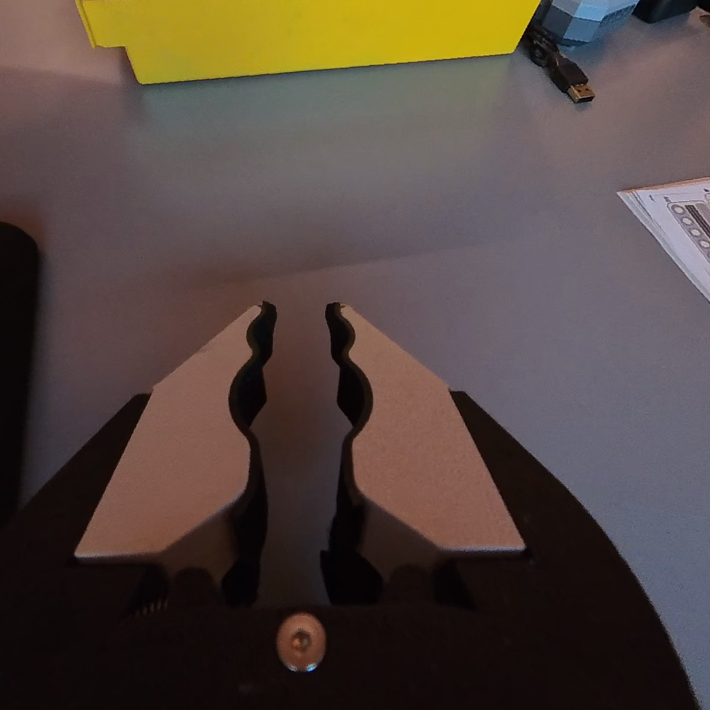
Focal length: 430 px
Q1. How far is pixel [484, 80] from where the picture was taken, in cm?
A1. about 30.2 cm

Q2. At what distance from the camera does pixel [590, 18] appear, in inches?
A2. about 12.3 in

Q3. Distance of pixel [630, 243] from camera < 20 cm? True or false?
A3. false

